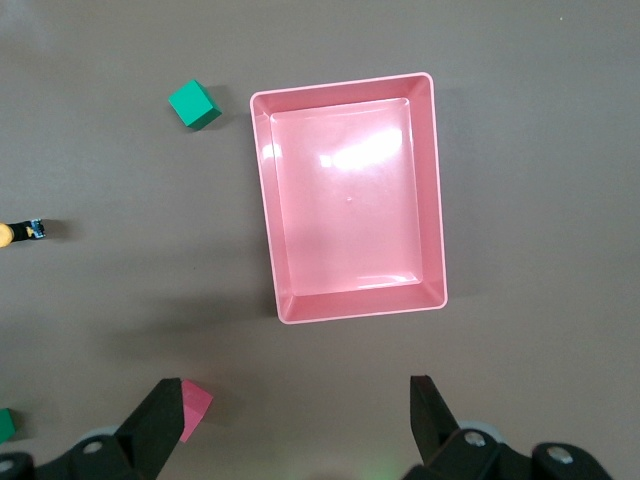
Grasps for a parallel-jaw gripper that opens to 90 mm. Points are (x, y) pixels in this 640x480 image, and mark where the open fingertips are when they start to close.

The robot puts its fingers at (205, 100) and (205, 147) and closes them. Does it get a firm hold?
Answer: No

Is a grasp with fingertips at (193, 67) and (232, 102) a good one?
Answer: No

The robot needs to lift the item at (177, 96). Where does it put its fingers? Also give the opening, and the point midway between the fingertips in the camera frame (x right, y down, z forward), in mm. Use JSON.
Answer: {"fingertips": [[175, 122], [221, 90]], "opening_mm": 87, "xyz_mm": [-189, -205, 586]}

